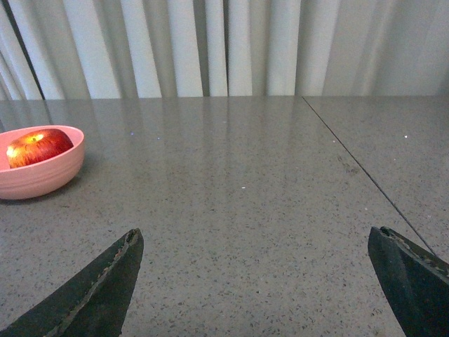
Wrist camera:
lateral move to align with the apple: 23 cm to the left
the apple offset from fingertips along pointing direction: 22 cm
